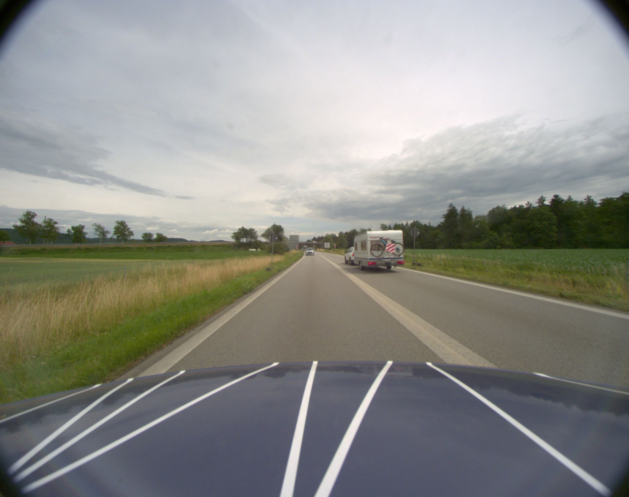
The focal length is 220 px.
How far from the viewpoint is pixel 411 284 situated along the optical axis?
9667mm

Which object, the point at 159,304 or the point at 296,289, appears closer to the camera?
the point at 159,304

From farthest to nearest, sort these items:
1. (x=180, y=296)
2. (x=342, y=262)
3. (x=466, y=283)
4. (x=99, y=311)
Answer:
(x=342, y=262)
(x=466, y=283)
(x=180, y=296)
(x=99, y=311)

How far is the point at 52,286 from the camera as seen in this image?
10.7m

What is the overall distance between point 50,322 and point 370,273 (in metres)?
11.9

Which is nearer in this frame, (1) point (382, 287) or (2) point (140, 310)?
(2) point (140, 310)

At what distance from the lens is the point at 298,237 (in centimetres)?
7376

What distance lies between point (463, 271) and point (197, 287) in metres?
16.2

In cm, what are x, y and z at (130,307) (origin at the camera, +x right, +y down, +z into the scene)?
(-528, 162, 630)

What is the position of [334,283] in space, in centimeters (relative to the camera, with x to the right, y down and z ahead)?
(90, 154, 1058)

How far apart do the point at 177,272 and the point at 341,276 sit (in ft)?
37.7

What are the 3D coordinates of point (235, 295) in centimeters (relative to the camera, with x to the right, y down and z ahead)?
(-286, 157, 783)

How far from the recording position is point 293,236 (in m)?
73.7

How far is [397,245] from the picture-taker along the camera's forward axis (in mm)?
10283

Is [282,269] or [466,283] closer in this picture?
[466,283]

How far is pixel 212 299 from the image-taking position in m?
6.87

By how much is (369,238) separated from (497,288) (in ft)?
19.3

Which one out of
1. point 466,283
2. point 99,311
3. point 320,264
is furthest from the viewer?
point 320,264

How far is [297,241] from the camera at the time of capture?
73785 mm

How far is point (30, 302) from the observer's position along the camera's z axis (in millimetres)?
7813

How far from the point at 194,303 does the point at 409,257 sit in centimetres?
877

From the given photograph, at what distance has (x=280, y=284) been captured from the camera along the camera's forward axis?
1049cm

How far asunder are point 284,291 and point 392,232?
19.4 feet
